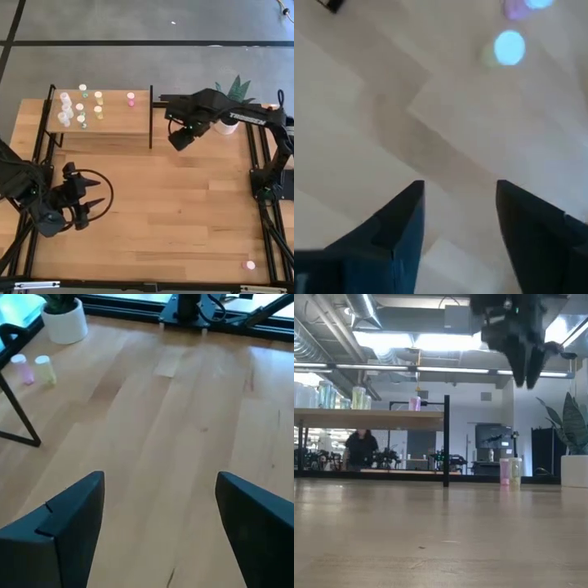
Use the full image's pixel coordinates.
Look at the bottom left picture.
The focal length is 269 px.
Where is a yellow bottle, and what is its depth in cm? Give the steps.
Location: (43, 369)
Edge pixels: (40, 355), (49, 383)
Span in pixels = √((49 − 40)² + (383 − 355)²) = 29 px
Actual span ≈ 6.0 cm
Distance = focal length × actual span ÷ span in pixels = 269 × 6.0 ÷ 29 = 55.7 cm
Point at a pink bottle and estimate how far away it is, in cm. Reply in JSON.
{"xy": [21, 369], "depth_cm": 54.2}
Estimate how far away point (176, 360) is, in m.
0.594
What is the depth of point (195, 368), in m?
0.574
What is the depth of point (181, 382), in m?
0.548
